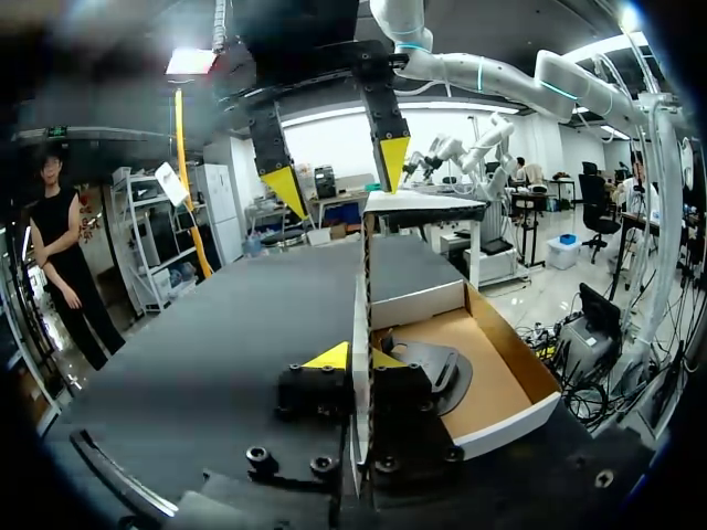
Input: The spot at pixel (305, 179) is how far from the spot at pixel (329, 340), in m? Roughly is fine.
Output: 4.94 meters
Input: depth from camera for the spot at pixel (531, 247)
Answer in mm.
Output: 1891 millimeters
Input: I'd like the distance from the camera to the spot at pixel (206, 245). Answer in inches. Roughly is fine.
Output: 135 inches
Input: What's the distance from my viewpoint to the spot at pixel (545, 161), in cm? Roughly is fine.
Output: 405 centimeters
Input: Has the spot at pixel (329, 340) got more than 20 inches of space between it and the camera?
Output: no
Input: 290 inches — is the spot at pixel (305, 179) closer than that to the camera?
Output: yes
